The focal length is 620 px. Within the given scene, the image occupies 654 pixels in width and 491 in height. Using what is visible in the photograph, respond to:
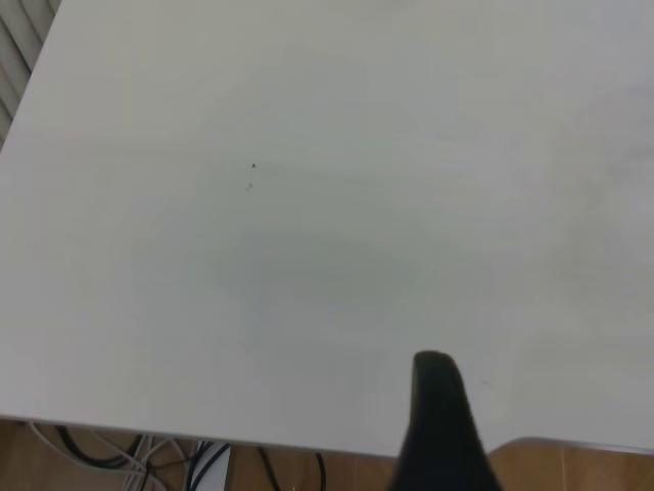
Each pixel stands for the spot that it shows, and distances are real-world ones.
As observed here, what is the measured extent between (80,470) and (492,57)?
1.071m

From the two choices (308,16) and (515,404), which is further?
(308,16)

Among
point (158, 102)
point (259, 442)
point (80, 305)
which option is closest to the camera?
point (259, 442)

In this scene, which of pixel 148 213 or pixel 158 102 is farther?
pixel 158 102

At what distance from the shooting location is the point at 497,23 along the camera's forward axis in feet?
2.068

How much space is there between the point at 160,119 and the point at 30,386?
0.254m

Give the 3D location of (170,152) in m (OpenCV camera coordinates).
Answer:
(-0.146, -0.089, 0.558)

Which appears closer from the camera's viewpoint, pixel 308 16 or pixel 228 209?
pixel 228 209

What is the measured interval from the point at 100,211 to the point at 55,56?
180mm

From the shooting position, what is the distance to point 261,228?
52.8 cm

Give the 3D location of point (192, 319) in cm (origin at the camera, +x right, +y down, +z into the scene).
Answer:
(-11.1, 5.2, 49.2)

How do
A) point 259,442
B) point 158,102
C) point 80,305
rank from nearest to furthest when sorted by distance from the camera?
1. point 259,442
2. point 80,305
3. point 158,102

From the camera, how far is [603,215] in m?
0.540

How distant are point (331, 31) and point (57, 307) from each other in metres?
0.362

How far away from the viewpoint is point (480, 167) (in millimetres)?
558

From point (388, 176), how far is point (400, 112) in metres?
0.071

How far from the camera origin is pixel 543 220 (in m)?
0.537

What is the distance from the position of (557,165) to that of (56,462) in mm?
1102

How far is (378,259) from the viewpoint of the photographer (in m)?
0.518

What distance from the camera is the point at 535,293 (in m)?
0.508

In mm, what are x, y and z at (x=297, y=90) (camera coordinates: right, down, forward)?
(-34, -153, 590)

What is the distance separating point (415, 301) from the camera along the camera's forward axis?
503mm

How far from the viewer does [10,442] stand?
4.072 feet
